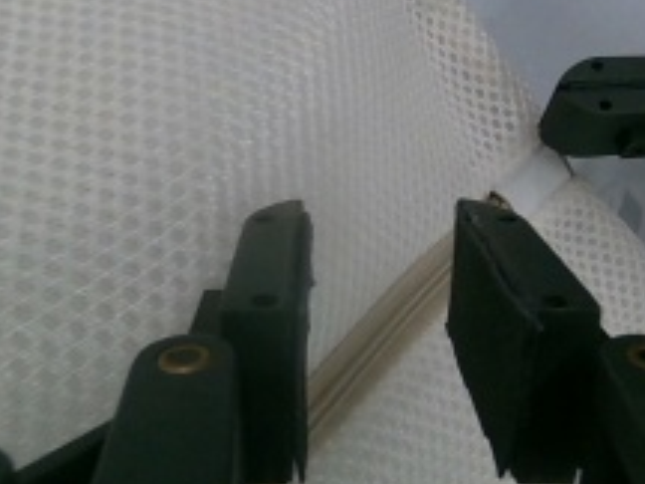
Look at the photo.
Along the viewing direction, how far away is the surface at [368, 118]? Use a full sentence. From the look of it, the surface at [368, 118] is 16.6 cm from the camera.
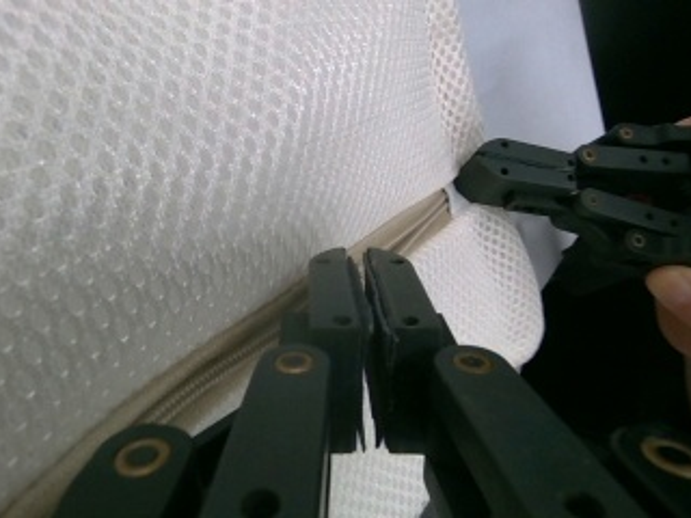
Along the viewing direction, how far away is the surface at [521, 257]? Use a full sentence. From the look of it, the surface at [521, 257] is 21.2 cm from the camera.
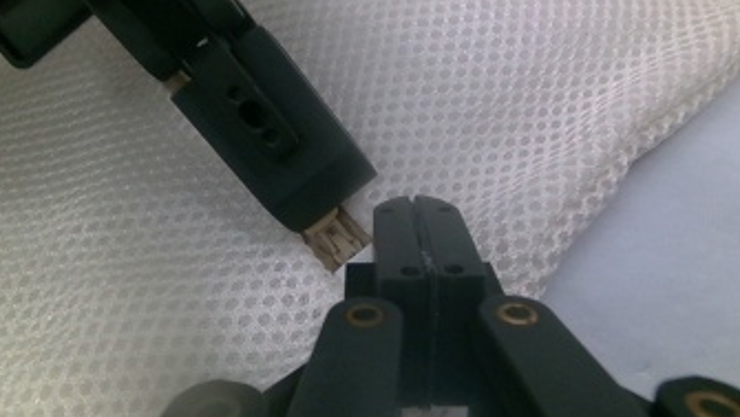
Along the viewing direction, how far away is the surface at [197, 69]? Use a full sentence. From the look of it, the surface at [197, 69] is 8.9 cm from the camera.
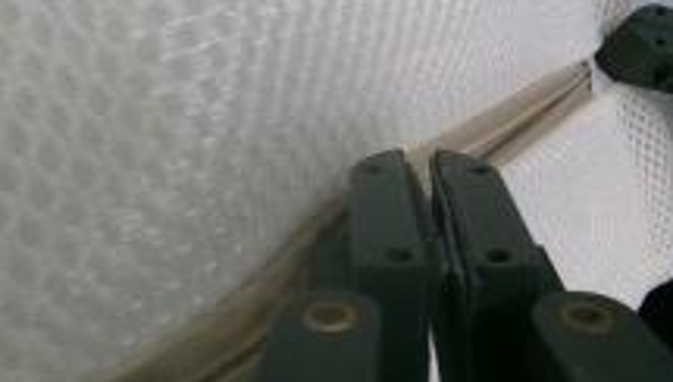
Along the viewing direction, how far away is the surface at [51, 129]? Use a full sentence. From the look of it, the surface at [51, 129] is 9.4 cm from the camera.
